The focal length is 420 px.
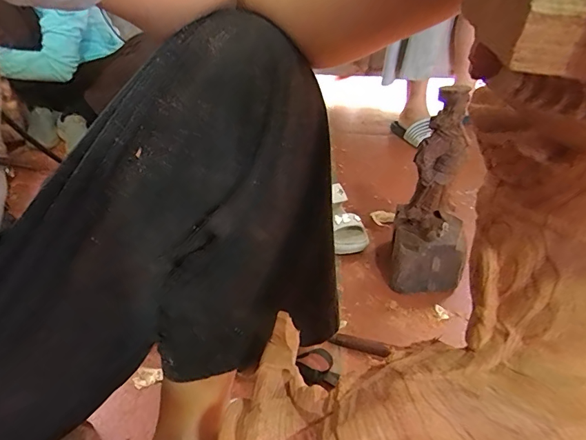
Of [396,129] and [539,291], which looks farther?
[396,129]

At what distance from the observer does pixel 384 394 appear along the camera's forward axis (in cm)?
17.2

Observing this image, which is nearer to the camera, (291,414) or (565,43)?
(565,43)

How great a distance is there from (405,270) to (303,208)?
0.476 m

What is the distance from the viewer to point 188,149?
0.844 ft

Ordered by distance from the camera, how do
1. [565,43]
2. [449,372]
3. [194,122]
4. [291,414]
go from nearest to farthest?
1. [565,43]
2. [449,372]
3. [291,414]
4. [194,122]

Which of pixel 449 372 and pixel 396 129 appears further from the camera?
pixel 396 129

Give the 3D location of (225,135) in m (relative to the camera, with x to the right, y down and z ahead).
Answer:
(-0.042, -0.052, 0.255)

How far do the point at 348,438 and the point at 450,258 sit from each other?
0.620 meters

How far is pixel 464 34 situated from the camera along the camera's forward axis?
1222mm

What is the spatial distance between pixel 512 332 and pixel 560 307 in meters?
0.022

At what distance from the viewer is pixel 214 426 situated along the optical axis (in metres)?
0.401

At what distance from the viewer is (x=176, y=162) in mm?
259

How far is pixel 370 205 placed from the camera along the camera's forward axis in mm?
1080

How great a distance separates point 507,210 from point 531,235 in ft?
0.041

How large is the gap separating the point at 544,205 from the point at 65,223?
243mm

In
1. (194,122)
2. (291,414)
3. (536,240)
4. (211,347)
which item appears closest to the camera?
(536,240)

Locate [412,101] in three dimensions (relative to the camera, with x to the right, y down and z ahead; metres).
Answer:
(0.381, -0.379, 1.322)

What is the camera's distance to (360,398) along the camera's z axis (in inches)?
7.04

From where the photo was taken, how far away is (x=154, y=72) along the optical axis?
0.847ft

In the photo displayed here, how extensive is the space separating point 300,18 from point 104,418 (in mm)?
539

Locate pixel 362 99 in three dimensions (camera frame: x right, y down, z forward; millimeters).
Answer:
(271, -466, 1608)

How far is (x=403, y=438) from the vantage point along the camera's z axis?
0.164 meters
